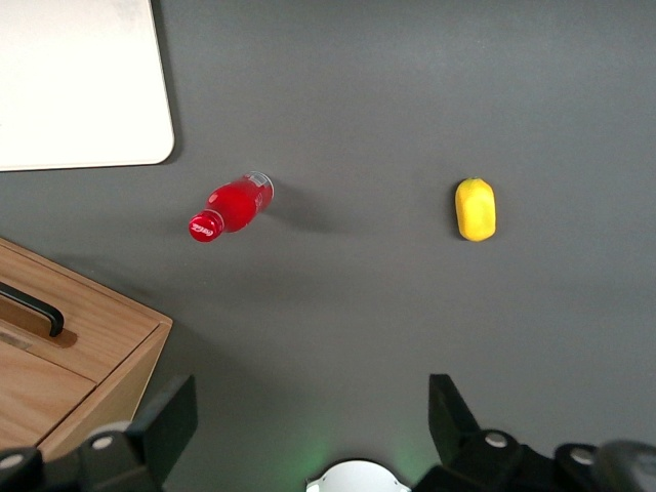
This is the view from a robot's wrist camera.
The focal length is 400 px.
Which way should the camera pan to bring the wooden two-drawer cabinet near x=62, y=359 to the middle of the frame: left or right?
Left
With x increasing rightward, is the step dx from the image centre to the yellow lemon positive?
Yes
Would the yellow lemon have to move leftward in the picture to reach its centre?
Yes
